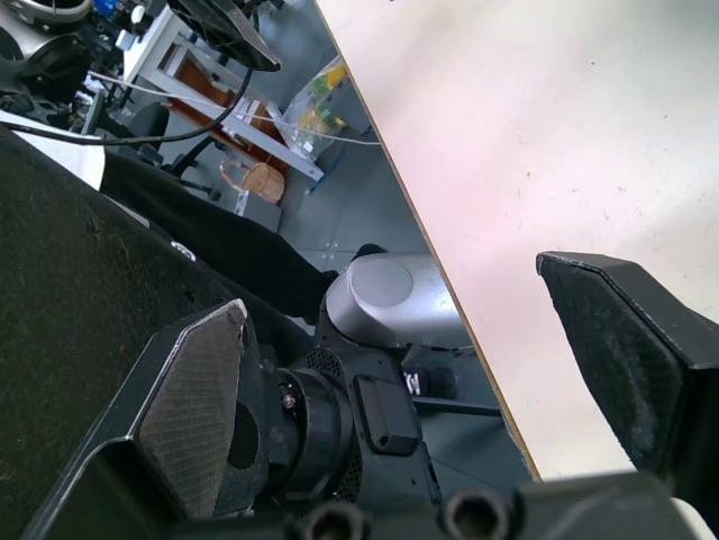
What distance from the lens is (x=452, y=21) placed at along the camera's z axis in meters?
0.271

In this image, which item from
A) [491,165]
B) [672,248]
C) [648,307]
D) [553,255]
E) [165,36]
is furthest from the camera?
[165,36]

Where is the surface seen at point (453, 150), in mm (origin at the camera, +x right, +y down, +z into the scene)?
(47, -62, 233)

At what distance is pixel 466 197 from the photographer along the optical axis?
0.216m

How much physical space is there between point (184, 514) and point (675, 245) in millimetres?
167

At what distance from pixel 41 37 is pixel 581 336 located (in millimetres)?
432

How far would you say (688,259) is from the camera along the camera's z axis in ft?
0.489

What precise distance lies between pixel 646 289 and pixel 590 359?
19 millimetres

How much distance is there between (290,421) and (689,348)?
246 millimetres

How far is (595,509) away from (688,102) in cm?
18.0

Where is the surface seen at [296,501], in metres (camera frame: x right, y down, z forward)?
(-0.042, 0.143, 0.268)

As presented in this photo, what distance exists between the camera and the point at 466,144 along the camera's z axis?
22.8cm

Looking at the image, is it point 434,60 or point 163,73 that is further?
point 163,73

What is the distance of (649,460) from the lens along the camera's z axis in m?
0.068

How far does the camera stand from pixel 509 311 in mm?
182

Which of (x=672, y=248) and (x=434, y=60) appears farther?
(x=434, y=60)

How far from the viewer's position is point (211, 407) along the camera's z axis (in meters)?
0.082

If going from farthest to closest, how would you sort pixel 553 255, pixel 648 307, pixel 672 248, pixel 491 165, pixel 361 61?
1. pixel 361 61
2. pixel 491 165
3. pixel 672 248
4. pixel 553 255
5. pixel 648 307

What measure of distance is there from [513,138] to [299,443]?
211mm

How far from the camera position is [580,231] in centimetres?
17.5

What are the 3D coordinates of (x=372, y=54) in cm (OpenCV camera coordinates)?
(0.6, -15.2, 31.2)

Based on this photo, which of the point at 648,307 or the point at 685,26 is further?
the point at 685,26

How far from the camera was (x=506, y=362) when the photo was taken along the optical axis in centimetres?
17.6
